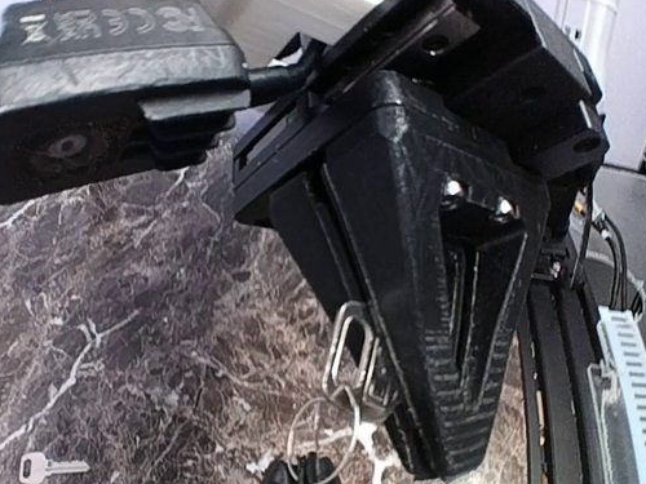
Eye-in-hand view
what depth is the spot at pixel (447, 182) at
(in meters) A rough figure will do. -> roughly 0.09 m
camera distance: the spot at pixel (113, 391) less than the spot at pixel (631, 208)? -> yep
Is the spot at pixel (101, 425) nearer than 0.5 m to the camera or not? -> yep
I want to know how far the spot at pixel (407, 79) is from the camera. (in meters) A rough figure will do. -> roughly 0.09 m
